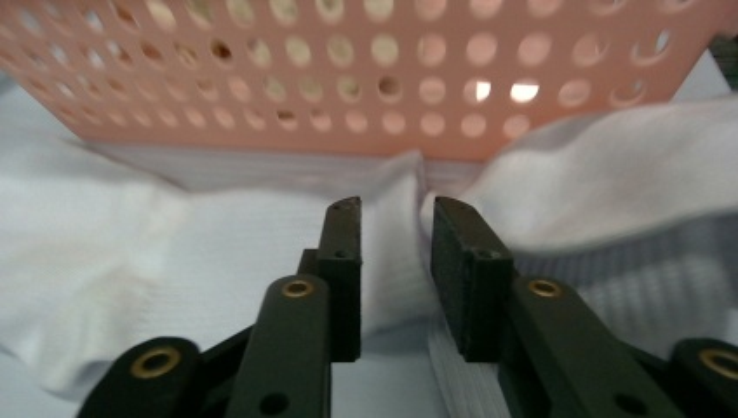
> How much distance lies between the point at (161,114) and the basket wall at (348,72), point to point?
98 millimetres
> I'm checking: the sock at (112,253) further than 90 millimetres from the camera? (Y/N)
Y
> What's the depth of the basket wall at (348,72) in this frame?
132 millimetres
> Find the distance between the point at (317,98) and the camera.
146 millimetres
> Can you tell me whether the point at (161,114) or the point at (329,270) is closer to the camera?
the point at (329,270)
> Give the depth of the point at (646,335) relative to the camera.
91 millimetres
